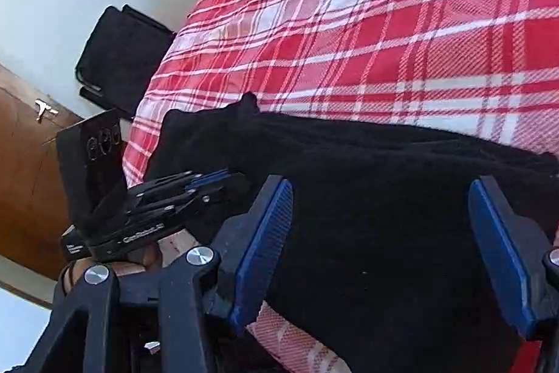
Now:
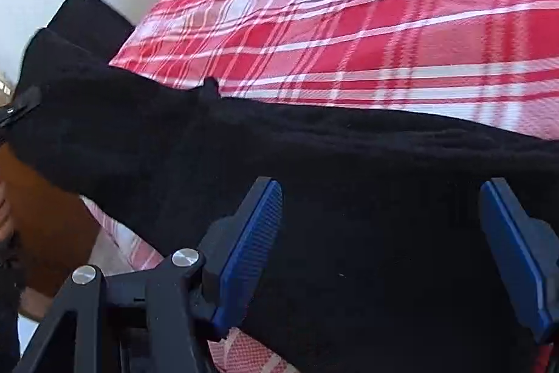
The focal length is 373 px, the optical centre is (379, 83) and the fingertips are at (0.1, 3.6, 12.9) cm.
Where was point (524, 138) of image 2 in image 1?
[518, 152]
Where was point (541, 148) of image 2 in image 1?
[531, 161]
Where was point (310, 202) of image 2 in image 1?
[330, 204]
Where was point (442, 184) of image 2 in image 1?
[441, 186]
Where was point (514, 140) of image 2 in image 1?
[509, 154]
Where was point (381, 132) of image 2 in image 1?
[396, 142]
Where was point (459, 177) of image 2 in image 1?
[456, 181]
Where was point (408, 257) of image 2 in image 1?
[416, 259]
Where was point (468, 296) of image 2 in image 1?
[464, 294]
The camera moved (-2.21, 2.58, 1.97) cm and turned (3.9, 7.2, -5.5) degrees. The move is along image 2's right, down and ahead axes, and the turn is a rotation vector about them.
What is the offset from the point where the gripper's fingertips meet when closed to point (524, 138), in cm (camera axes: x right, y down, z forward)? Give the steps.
Match in image 1: (518, 152)
Lens distortion: small
Corrected for the turn = (518, 152) rotated by (-3.9, -7.2, 5.5) degrees = (460, 186)
Shift in x = 460 − 524 = -64 px
Pixels from centre = 460 − 379 = 81 px
Depth = (focal length × move right − pixels from centre × move ahead) ÷ shift = (373 × (-2.21) − 81 × 1.97) ÷ (-64) = (-824.33 − 159.57) ÷ (-64) = -983.9 ÷ (-64) = 15.4 cm
Right of the camera ≈ 6.4 cm
Down from the camera ≈ 2.4 cm
Offset = (right, down, depth) − fingertips = (6.4, 2.4, 15.4) − (0.1, 3.6, 12.9) = (6.3, -1.2, 2.5) cm
Between the fingers? no
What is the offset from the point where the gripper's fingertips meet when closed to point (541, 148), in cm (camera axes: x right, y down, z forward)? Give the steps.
Match in image 1: (531, 161)
Lens distortion: noticeable, but triangulation still works here
Corrected for the turn = (531, 161) rotated by (-3.9, -7.2, 5.5) degrees = (472, 196)
Shift in x = 472 − 541 = -69 px
Pixels from centre = 472 − 379 = 93 px
Depth = (focal length × move right − pixels from centre × move ahead) ÷ shift = (373 × (-2.21) − 93 × 1.97) ÷ (-69) = (-824.33 − 183.21) ÷ (-69) = -1007.54 ÷ (-69) = 14.6 cm
Right of the camera ≈ 6.9 cm
Down from the camera ≈ 2.7 cm
Offset = (right, down, depth) − fingertips = (6.9, 2.7, 14.6) − (0.1, 3.6, 12.9) = (6.8, -0.9, 1.7) cm
Between the fingers? no
